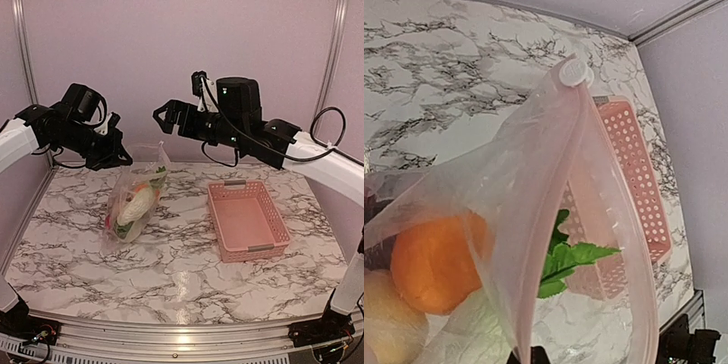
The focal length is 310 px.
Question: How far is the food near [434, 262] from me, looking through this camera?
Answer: Roughly 183 mm.

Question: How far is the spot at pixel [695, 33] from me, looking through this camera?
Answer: Roughly 664 mm.

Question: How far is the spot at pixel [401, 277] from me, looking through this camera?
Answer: Roughly 177 mm.

